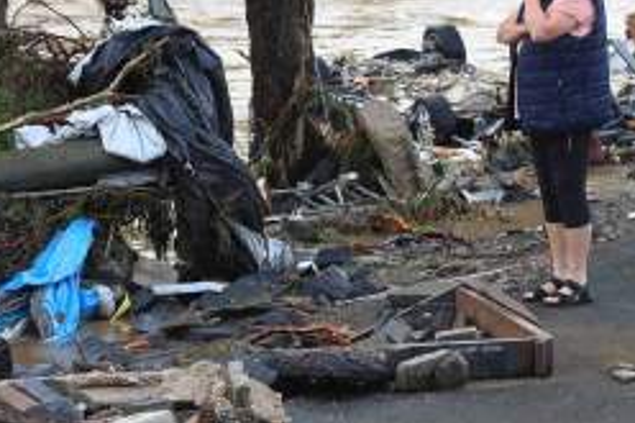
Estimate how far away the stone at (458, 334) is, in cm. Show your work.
Opposite edges: (433, 336), (482, 334)
Physical size ≈ 20.7 cm
Size in pixels = sqrt((482 - 433)^2 + (336 - 334)^2) = 49 px
Focal length ≈ 1950 px
Depth = focal length * physical size / size in pixels = 1950 * 20.7 / 49 = 823.8 cm
